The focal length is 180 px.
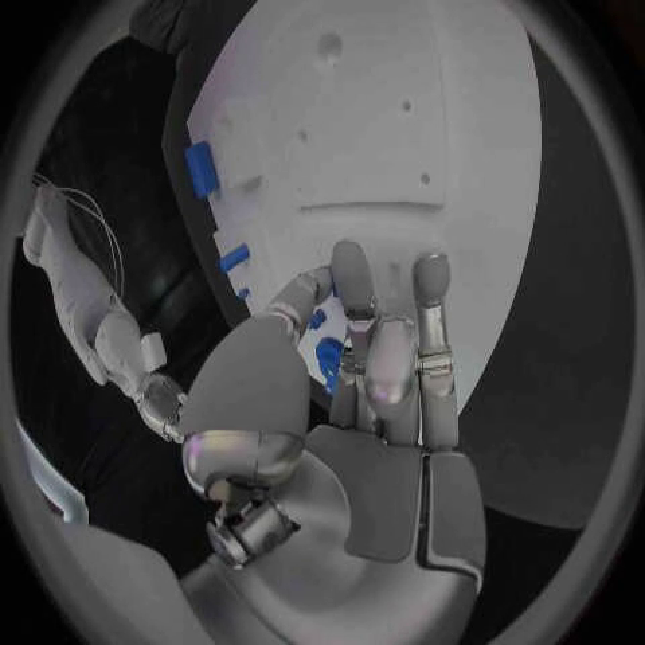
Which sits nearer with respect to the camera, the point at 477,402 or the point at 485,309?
the point at 485,309

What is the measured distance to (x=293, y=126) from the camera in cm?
10.0

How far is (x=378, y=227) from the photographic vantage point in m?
0.11

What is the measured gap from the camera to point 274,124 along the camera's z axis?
107 mm

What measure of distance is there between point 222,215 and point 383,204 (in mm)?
239

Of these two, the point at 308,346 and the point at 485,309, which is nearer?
the point at 485,309

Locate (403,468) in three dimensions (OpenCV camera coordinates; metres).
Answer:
(0.032, 0.048, 0.064)

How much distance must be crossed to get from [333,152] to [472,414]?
21.3 centimetres

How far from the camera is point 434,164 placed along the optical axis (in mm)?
69

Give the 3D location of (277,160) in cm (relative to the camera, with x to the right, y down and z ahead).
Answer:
(-4.0, -10.6, 12.5)

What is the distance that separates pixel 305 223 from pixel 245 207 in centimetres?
9.6

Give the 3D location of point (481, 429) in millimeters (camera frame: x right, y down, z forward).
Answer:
(160, 87, 139)

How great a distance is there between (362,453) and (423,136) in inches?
4.81

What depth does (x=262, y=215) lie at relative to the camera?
172 millimetres

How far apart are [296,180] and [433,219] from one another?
98 mm

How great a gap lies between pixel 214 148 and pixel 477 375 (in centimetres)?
33.5

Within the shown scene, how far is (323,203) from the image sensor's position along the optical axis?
0.12 meters

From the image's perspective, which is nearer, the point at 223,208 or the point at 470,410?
the point at 470,410

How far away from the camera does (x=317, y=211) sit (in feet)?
0.43

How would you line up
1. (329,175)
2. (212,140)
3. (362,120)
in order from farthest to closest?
(212,140), (329,175), (362,120)

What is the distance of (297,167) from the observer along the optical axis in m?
0.12

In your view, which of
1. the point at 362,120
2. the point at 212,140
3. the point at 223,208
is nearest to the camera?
the point at 362,120

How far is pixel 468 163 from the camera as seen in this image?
0.206ft
